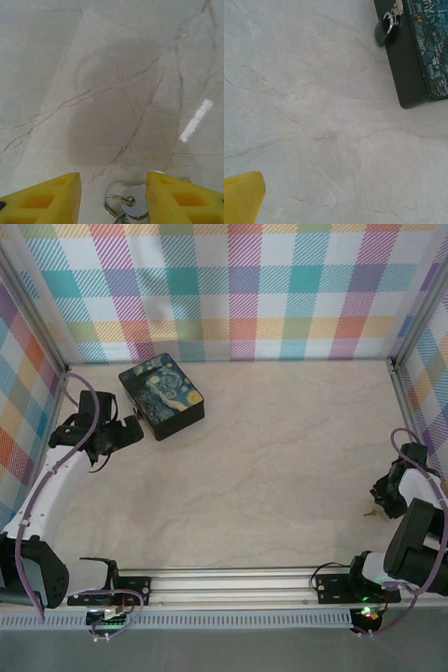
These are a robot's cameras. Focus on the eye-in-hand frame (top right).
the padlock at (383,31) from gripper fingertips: 8.9 in
